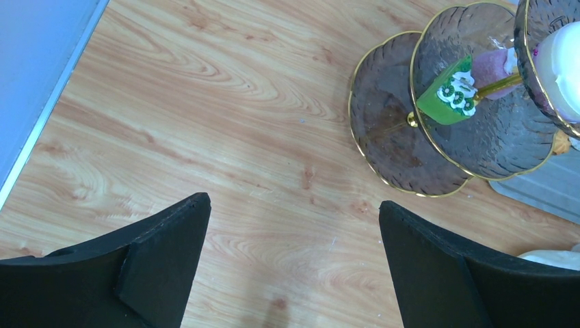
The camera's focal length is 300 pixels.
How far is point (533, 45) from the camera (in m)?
0.203
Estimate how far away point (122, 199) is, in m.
0.358
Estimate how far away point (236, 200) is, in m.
0.386
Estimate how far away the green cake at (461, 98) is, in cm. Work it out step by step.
Actual span: about 5.1 cm
Edges: (438, 76), (475, 112)
Span in pixels = sqrt((475 - 438)^2 + (112 - 76)^2) = 52 px
Distance = focal length * actual span / span in pixels = 300 * 5.1 / 52 = 29.4 cm
